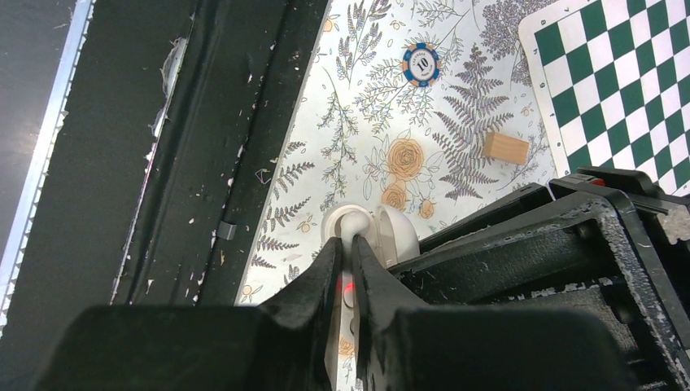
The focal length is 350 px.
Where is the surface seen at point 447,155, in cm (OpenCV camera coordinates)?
(10.1, -4.4, 35.8)

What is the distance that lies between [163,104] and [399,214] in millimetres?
206

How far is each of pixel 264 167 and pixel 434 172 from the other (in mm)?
168

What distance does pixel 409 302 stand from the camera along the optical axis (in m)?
0.080

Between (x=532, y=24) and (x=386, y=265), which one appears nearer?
(x=386, y=265)

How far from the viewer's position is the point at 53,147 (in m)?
0.238

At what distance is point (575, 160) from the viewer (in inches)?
16.66

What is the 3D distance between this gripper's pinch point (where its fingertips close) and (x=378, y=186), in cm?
19.0

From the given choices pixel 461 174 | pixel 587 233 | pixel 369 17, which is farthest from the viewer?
pixel 461 174

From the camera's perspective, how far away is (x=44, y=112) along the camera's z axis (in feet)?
0.768

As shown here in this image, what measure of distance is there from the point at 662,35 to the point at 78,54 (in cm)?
63.4

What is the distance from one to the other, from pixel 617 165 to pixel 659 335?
0.444 meters

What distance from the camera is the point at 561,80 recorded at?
39.7cm

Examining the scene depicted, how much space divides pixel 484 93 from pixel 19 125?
38.7 centimetres

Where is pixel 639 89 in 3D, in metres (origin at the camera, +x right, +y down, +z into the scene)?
(0.374, -0.141, 0.446)

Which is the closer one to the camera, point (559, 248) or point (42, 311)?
point (559, 248)

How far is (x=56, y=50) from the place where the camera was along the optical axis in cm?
23.2

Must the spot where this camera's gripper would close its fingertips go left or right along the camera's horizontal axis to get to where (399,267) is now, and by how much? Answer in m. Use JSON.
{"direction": "right", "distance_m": 0.020}

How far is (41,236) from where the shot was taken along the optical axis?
242 millimetres

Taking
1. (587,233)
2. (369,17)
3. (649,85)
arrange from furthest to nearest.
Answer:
(649,85) > (369,17) > (587,233)

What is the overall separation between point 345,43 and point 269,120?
0.310 feet

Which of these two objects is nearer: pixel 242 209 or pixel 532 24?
pixel 242 209

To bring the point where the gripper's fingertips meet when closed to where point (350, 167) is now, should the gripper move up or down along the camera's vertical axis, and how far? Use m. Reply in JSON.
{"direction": "up", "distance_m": 0.047}

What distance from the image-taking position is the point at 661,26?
1.460ft

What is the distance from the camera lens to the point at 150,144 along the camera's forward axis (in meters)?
0.258

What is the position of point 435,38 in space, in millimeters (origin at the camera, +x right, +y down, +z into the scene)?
(83, -153, 334)

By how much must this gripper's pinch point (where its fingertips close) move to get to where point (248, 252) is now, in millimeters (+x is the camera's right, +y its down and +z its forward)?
(-85, 28, 153)
